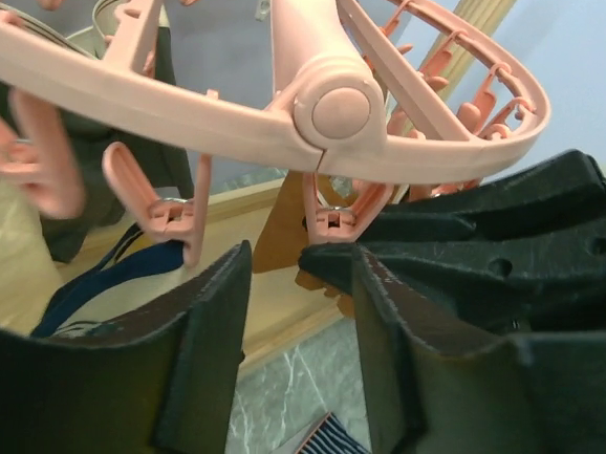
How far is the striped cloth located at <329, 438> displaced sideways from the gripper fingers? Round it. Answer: right 2 cm
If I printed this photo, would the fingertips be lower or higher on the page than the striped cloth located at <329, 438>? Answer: higher
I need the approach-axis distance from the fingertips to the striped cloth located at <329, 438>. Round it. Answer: ~1 cm
